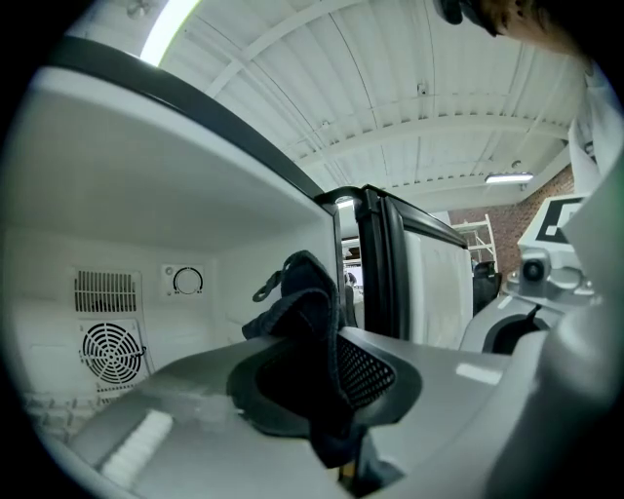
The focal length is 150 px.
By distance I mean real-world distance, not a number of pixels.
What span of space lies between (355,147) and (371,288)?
2.134 m

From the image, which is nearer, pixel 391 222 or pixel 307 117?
pixel 391 222

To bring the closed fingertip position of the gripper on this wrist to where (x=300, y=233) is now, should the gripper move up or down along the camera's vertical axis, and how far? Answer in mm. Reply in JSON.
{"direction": "up", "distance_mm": 73}

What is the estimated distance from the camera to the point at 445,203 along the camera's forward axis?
8.009ft

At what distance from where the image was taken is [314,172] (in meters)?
2.382

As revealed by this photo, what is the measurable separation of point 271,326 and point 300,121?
2.089 m

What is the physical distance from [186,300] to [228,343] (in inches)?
3.73

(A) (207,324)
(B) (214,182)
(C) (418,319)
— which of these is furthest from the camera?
(A) (207,324)

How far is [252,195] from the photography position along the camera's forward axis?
8.0 centimetres

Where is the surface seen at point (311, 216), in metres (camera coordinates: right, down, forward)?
(-0.006, -0.032, 0.122)

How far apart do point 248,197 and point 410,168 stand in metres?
3.059

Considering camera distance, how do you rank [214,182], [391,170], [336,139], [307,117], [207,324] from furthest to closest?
[391,170]
[336,139]
[307,117]
[207,324]
[214,182]

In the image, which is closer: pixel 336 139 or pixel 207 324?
pixel 207 324

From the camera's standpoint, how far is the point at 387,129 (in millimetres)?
1420

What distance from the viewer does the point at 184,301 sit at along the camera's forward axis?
16.8cm

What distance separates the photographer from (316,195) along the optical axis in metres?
0.120

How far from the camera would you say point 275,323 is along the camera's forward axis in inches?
3.53

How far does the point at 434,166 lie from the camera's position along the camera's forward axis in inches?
77.85

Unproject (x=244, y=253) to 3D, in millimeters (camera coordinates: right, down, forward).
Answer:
(-98, 0, 183)

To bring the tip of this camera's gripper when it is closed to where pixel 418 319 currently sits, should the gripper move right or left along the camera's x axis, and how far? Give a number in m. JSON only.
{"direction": "right", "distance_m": 0.088}

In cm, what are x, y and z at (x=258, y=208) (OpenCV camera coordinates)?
(-4.1, -3.2, 9.6)

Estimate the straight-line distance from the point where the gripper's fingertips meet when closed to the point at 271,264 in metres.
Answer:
0.088

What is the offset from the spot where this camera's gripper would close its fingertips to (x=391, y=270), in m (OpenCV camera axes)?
(0.053, -0.040, 0.004)

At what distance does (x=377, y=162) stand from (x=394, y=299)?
8.876 ft

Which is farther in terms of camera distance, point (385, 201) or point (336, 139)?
point (336, 139)

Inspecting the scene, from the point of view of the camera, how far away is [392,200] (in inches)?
4.89

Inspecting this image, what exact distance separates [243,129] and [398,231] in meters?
0.134
